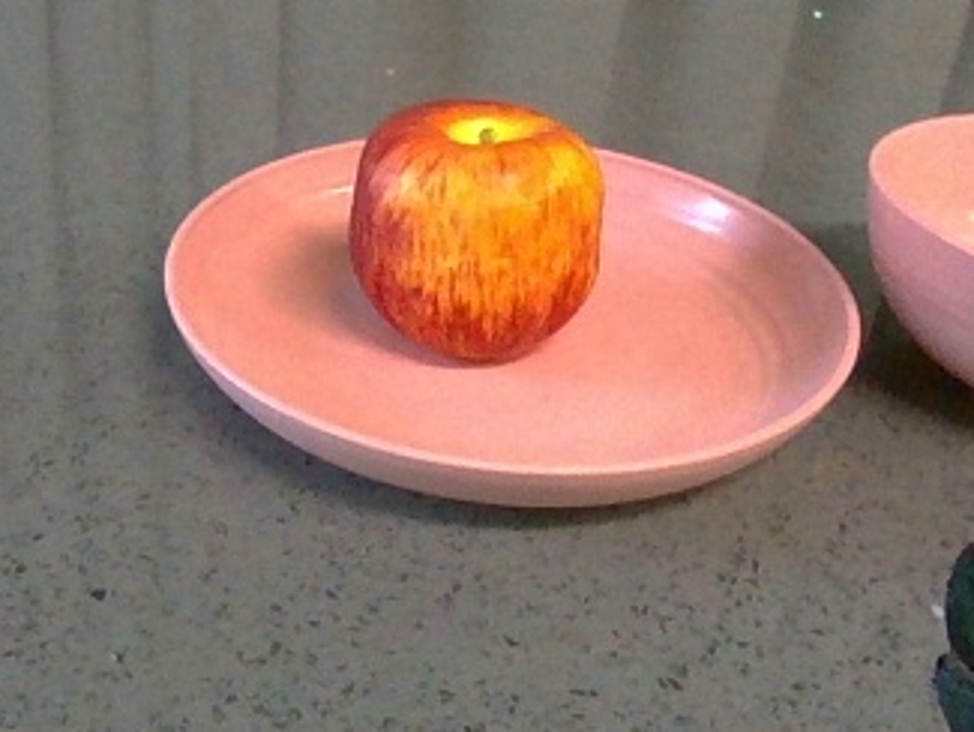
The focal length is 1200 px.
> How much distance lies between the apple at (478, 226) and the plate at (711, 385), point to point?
Somewhere around 3in.
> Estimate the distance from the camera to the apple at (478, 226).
About 12in from the camera.
